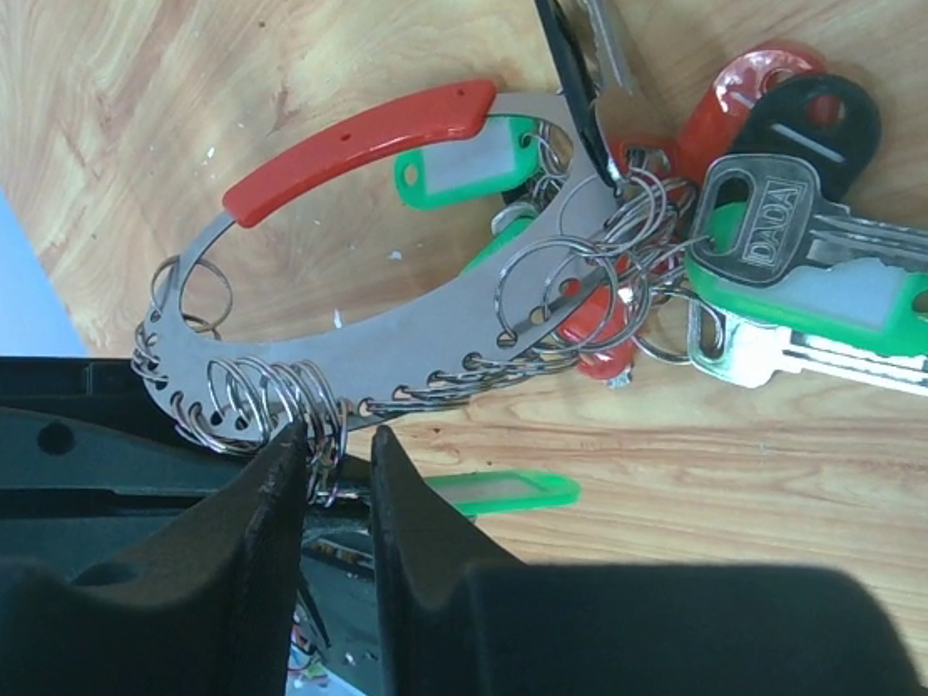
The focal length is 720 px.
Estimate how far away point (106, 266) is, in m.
0.57
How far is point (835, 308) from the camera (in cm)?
11.5
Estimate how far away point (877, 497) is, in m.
0.15
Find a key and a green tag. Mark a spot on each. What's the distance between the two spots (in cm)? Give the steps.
Key: at (764, 350), depth ≈ 15.2 cm
Green tag: at (882, 308), depth ≈ 11.2 cm
Gap across the image ≈ 0.8 cm
Depth gap = 15.2 − 11.2 = 4.0 cm
Distance = √(gap across the image² + depth gap²) = √(0.8² + 4.0²) = 4.1 cm
